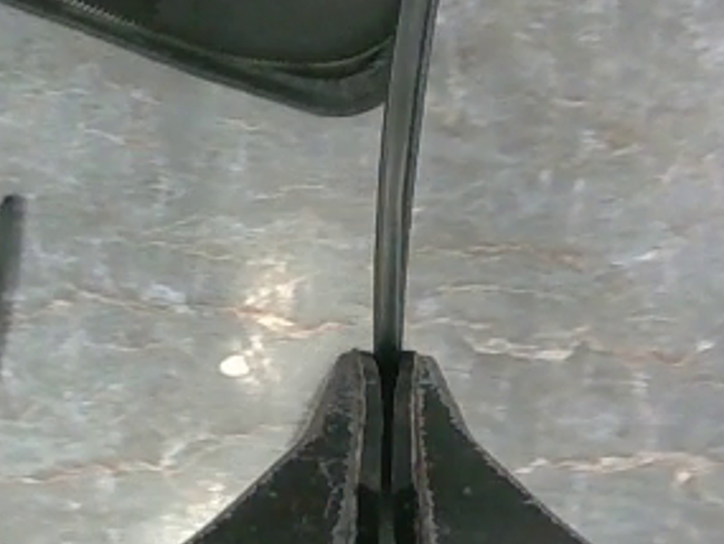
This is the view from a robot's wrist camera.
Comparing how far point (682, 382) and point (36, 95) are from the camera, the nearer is point (36, 95).
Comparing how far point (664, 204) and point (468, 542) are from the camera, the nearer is point (468, 542).
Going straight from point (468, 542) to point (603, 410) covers 26 cm.
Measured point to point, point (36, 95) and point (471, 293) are 14 cm apart.
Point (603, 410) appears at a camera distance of 33 cm.
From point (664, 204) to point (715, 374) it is 6 cm.
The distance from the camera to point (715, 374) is 33 cm.
